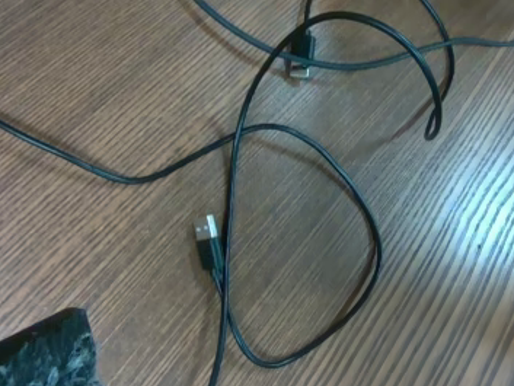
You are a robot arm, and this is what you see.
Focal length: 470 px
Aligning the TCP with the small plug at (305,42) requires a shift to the left.
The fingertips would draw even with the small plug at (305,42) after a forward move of 0.24 m.
